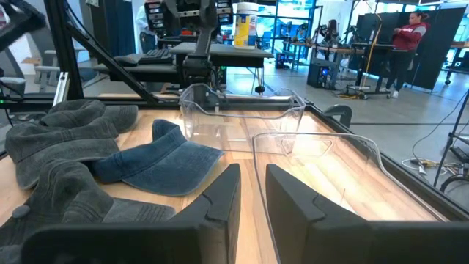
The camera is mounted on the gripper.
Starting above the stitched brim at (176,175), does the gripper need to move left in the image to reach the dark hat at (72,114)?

yes

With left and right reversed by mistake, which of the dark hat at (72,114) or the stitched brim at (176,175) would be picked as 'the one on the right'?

the dark hat

